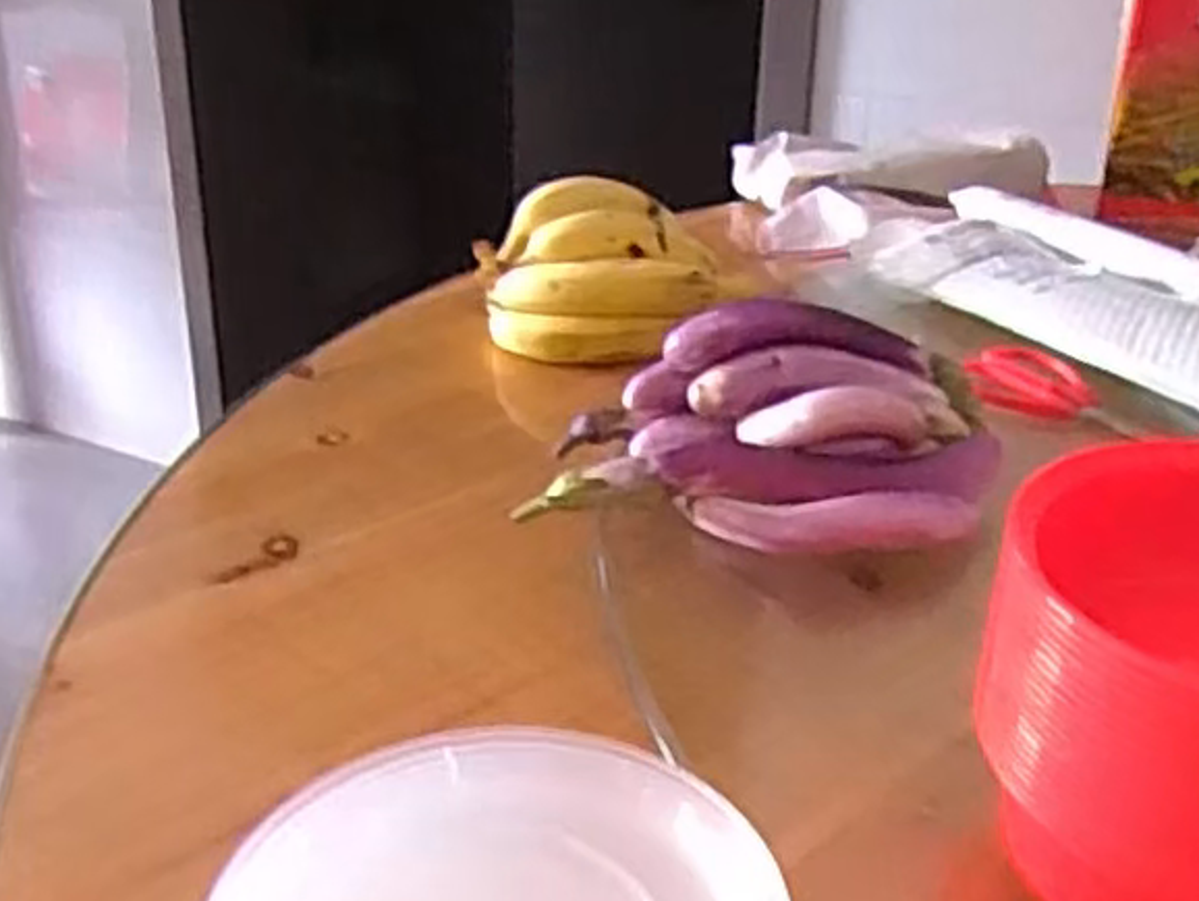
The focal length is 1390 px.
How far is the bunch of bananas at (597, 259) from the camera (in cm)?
99.9
